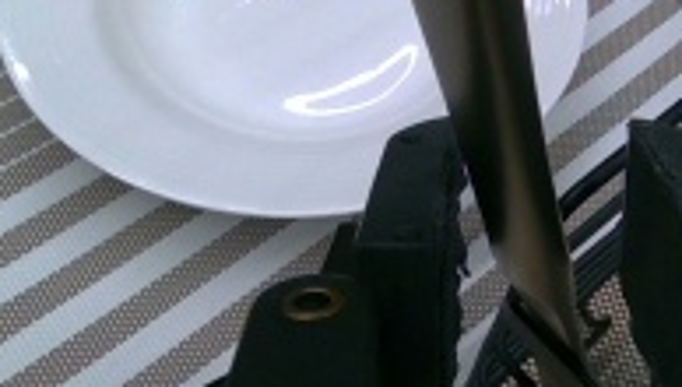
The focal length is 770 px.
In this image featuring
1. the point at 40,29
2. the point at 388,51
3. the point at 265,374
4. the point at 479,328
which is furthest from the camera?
the point at 388,51

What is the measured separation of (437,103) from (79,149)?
0.387 ft

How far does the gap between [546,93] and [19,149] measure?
0.608 feet

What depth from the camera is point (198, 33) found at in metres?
0.306

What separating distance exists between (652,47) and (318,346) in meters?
0.289

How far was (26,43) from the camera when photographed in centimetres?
27.0

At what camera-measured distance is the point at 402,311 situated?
75 millimetres

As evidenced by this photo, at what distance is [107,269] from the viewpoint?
26.6 centimetres

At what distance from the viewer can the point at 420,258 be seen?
7.4 cm

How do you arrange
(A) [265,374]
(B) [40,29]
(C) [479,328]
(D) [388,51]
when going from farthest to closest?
(D) [388,51] → (B) [40,29] → (C) [479,328] → (A) [265,374]

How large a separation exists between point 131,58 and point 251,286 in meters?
0.093

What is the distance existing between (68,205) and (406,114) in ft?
0.389

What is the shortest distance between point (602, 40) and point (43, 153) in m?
0.221

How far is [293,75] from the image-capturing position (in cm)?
29.5

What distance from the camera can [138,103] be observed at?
0.266 meters

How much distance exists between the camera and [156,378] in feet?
0.810

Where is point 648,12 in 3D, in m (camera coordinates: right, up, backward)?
(0.137, 0.081, -0.319)

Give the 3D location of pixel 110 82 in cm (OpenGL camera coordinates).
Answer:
(-7.5, 3.7, -26.9)

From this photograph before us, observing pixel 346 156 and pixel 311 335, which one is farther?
pixel 346 156

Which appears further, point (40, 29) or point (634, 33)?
point (634, 33)

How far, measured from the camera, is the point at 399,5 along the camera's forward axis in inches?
12.29

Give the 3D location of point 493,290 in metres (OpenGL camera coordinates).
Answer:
(0.052, -0.033, -0.257)
